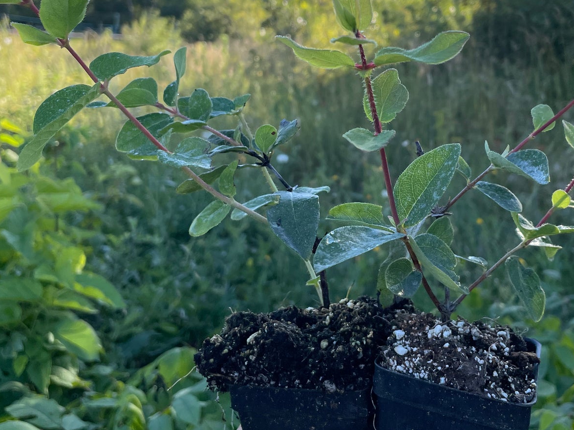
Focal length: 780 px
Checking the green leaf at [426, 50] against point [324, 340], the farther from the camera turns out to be point [324, 340].
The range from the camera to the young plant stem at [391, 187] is 34.5 cm.
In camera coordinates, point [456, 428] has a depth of 32.5 cm.
